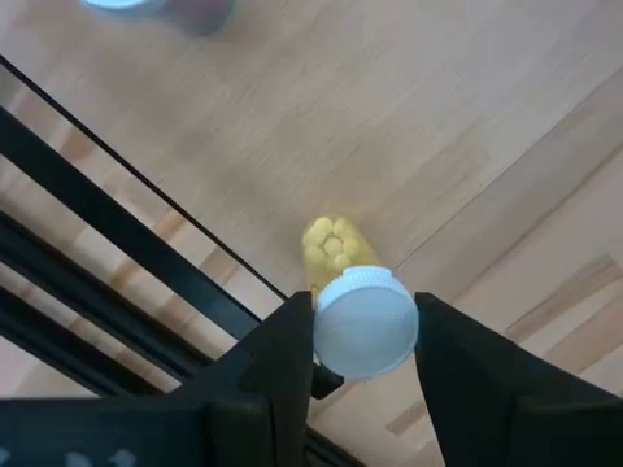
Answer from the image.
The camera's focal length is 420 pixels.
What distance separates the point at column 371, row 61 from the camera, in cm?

It's 13.5 cm away.

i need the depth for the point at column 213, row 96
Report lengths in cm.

Looks like 13.9 cm.

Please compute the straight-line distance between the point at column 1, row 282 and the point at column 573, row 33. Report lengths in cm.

I'd say 38.0 cm.

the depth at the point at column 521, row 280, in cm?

Roughly 32.4 cm from the viewpoint.

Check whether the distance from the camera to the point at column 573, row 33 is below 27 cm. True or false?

True

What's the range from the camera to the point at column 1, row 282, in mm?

I'd say 319 mm.

